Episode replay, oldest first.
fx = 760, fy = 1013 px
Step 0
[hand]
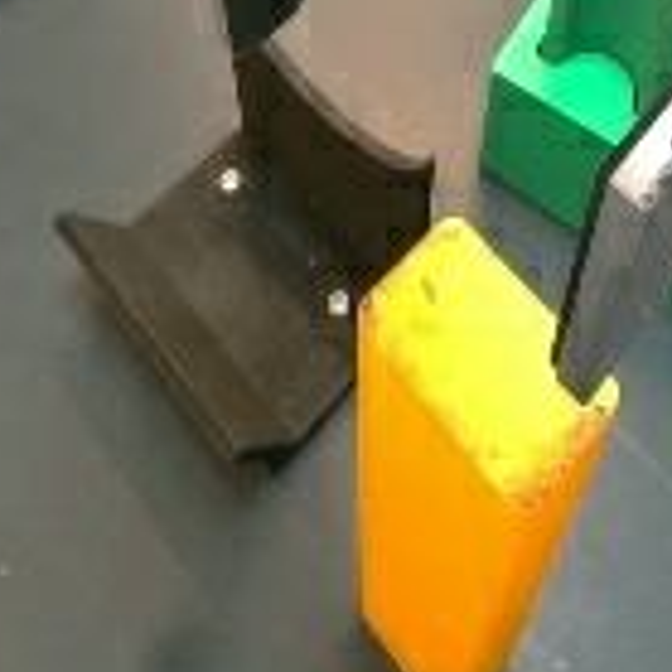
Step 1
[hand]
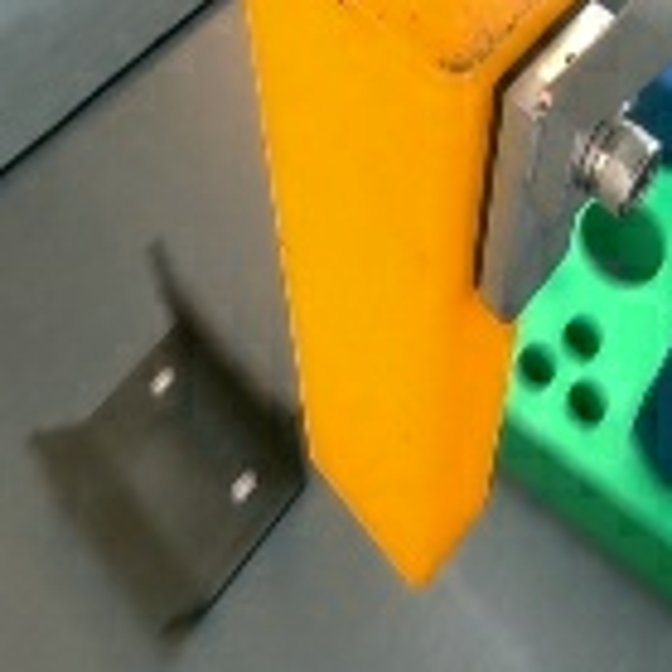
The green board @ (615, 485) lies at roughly 39.6 centimeters from the camera.
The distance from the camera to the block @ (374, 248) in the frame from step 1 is 14.4 centimeters.
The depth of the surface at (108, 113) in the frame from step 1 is 57.6 centimeters.
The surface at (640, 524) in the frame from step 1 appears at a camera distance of 39.6 centimeters.
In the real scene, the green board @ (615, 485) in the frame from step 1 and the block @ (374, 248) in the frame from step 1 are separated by 29.8 centimeters, point to point.
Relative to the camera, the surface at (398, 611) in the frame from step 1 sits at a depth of 42.5 centimeters.
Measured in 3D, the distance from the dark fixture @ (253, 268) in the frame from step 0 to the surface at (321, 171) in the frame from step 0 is 4.5 centimeters.
